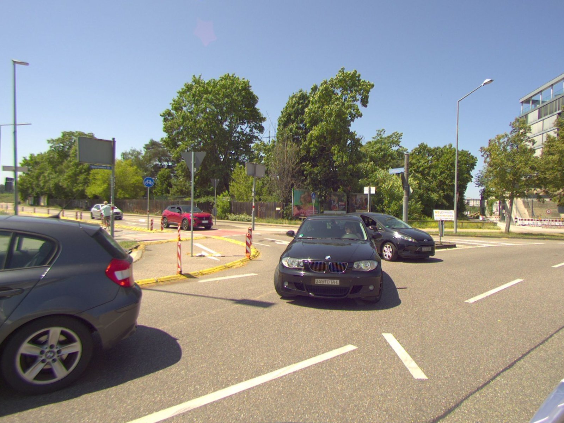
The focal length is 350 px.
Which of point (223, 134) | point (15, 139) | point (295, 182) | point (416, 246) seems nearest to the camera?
point (416, 246)

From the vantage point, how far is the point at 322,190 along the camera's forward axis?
35.5 metres

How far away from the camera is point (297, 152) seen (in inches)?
1445

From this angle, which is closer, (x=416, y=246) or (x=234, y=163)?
(x=416, y=246)

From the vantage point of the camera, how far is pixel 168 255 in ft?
37.2

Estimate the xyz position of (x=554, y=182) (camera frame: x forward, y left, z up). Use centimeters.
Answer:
(2587, -2063, 209)

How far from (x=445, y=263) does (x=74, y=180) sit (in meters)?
66.4

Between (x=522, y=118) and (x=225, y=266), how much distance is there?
28.0 meters

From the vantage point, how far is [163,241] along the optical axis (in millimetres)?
15243

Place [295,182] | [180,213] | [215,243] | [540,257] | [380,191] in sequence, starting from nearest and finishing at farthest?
[540,257], [215,243], [180,213], [295,182], [380,191]

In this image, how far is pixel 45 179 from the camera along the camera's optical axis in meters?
71.1

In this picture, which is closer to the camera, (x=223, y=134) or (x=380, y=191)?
(x=380, y=191)

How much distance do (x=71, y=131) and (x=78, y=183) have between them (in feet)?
53.7

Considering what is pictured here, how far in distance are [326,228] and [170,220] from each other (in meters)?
16.9

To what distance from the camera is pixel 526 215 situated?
5256 centimetres

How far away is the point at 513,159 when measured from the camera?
26.6 meters

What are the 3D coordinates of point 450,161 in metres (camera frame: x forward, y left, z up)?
(74.09, -36.17, 10.41)

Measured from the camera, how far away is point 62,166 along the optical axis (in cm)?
6491

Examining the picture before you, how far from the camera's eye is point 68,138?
69.8 m

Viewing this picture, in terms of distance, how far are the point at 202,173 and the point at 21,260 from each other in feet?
166

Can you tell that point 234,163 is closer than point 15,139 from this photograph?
No

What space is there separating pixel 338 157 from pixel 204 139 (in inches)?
1399

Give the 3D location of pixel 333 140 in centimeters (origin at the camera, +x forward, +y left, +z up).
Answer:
(3512, -526, 693)
